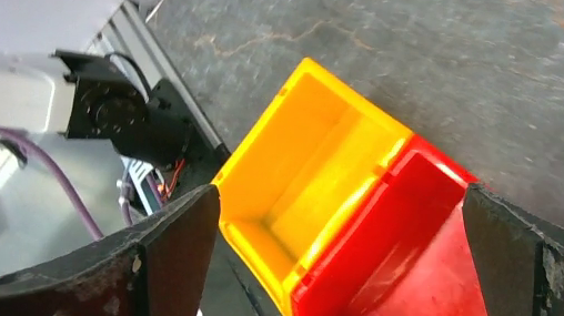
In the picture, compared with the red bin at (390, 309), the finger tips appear higher.
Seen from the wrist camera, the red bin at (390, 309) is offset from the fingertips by 0.038 metres right.
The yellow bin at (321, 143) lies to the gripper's left.
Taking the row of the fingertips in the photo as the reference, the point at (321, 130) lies above it.
